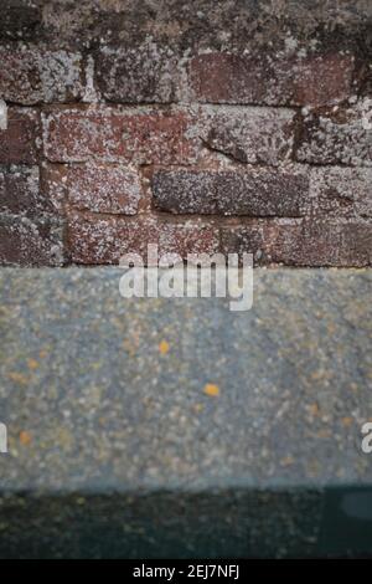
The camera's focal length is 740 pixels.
The weathered brick at column 272, row 78 — how long is it?
0.215m
Looking at this photo, what's the depth of the weathered brick at column 272, row 78?
0.981m
